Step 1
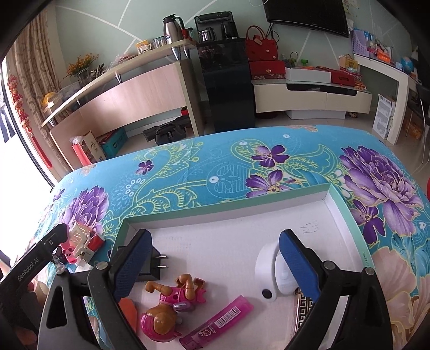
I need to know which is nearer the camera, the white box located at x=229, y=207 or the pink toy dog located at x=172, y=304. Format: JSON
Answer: {"value": "pink toy dog"}
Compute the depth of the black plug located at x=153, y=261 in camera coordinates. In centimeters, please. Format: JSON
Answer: {"value_cm": 17}
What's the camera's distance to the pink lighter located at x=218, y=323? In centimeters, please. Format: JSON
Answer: {"value_cm": 11}
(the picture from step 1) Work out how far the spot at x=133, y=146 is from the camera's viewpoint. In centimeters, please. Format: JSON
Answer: {"value_cm": 143}
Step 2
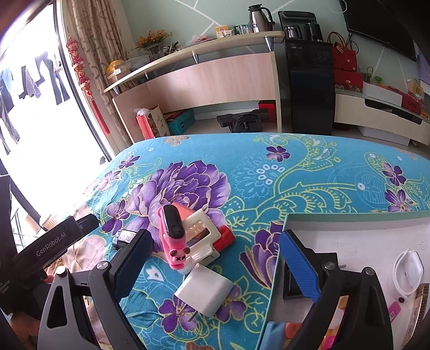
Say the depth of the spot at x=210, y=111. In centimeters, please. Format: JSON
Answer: {"value_cm": 159}
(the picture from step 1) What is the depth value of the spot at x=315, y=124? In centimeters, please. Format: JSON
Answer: {"value_cm": 116}
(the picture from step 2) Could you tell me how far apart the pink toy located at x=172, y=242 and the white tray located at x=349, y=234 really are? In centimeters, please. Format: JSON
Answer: {"value_cm": 20}
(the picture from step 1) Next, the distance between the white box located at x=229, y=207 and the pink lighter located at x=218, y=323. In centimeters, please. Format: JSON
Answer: {"value_cm": 13}
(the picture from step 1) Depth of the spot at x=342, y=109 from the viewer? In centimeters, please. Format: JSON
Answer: {"value_cm": 105}
